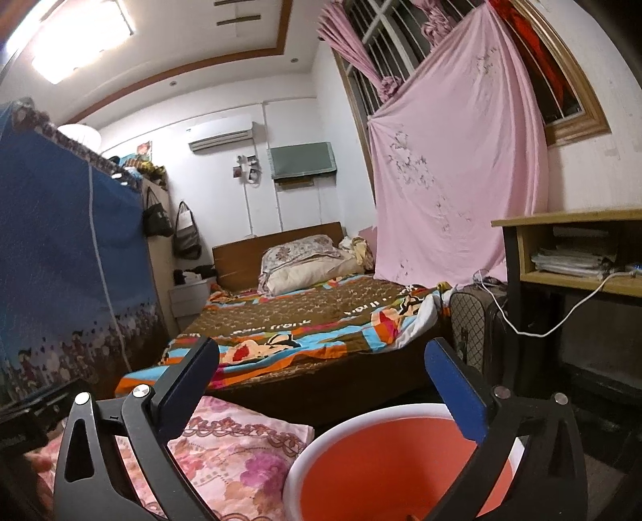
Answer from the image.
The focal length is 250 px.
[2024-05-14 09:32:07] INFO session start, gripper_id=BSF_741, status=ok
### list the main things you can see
bed, pillows, curtain, wall AC, hanging bags, round tub, shelf with papers, gripper jaws

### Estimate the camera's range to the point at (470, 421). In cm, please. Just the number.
6

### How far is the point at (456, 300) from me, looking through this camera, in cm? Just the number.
70

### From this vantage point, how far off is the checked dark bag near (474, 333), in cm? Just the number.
61

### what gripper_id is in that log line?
The gripper_id is BSF_741.

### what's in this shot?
A cluttered bedroom with a bed, a window with a curtain and a wall AC unit, seen past dark gripper jaws.

